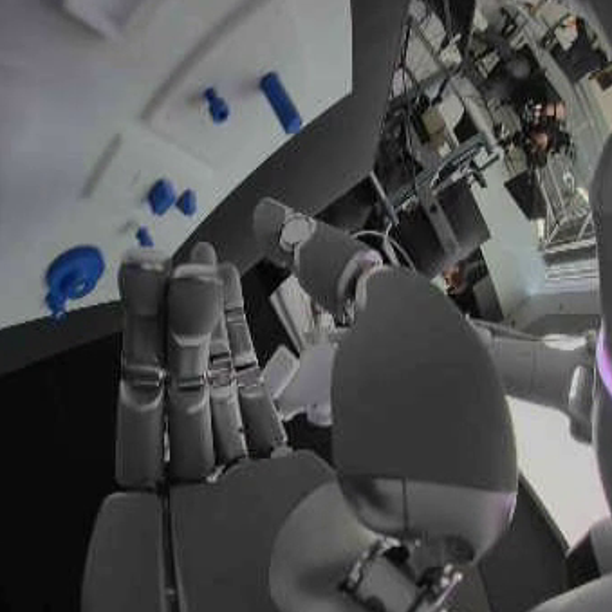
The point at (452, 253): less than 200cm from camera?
yes

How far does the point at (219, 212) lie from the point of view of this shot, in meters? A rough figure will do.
0.30m

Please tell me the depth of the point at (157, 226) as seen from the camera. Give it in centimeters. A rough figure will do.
23cm

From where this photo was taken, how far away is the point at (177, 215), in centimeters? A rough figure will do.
24cm

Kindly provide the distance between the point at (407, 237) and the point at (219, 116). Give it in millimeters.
1270mm

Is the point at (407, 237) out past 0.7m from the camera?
yes

